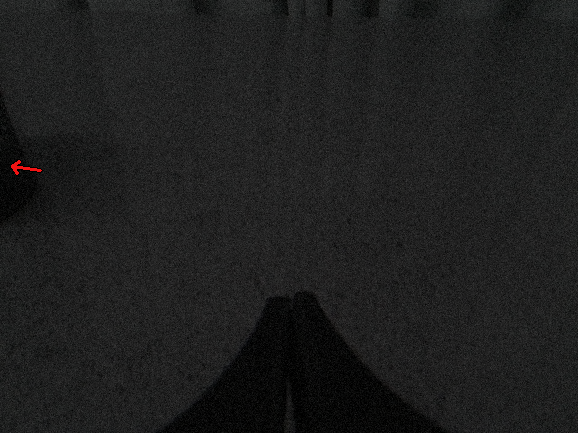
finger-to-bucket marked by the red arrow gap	180 mm.
